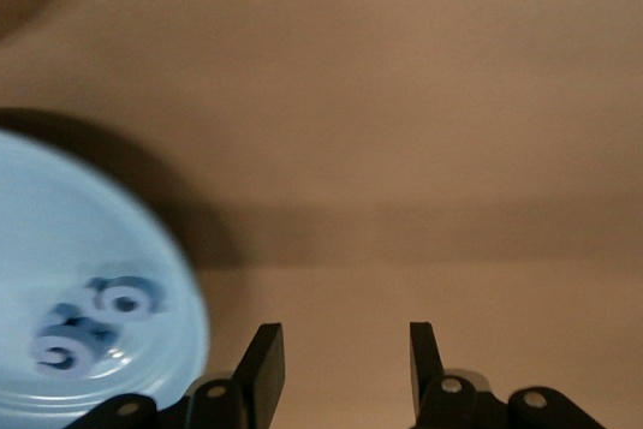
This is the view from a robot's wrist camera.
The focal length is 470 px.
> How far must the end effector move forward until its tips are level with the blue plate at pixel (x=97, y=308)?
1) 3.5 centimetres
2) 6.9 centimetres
2
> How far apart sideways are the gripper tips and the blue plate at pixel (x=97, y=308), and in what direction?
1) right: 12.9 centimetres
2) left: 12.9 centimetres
2
